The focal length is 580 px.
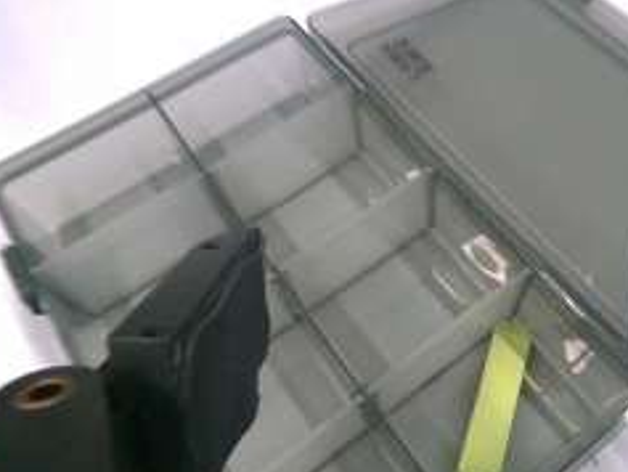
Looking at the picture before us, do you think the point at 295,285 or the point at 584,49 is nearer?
the point at 295,285

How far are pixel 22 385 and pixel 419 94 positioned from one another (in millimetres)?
205

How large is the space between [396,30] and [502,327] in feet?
0.475

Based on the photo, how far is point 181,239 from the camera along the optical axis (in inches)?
8.97

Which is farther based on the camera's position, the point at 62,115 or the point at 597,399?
the point at 62,115

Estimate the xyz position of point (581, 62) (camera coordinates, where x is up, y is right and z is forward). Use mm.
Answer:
(81, 125, 252)

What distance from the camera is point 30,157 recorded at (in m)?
0.225

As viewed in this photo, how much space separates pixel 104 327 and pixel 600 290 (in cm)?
18.5

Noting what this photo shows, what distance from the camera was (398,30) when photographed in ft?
0.852

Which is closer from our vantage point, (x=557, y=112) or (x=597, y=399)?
(x=597, y=399)

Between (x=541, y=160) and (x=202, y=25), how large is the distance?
18.6cm

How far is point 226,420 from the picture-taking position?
0.264ft

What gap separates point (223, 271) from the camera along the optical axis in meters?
0.086

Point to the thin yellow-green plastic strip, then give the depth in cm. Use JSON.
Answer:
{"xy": [491, 420], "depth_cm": 18.1}

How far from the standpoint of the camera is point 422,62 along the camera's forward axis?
0.825 feet

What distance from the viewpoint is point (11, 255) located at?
208 millimetres

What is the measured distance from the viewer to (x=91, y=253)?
206 millimetres

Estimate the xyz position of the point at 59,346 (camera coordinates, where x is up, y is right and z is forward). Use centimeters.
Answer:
(-4.1, -9.3, 23.1)
